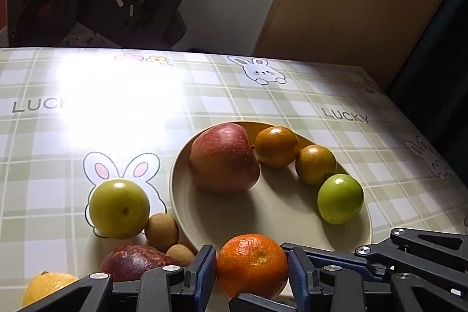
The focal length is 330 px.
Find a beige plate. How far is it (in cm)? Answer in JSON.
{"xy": [213, 231], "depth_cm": 27.5}
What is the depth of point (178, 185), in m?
0.277
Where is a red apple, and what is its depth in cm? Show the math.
Location: (222, 158)
Edges: (209, 128), (234, 193)
Size in pixels = sqrt((234 - 209)**2 + (193 - 128)**2) = 70 px
Actual size ~ 6.0 cm
Depth = focal length * actual size / size in pixels = 330 * 6.0 / 70 = 28.3 cm
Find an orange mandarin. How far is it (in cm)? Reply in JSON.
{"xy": [253, 266], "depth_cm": 14.1}
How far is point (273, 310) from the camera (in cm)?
12.9
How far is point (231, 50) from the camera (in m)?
1.384
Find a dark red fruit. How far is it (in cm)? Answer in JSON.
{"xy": [134, 262], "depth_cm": 17.8}
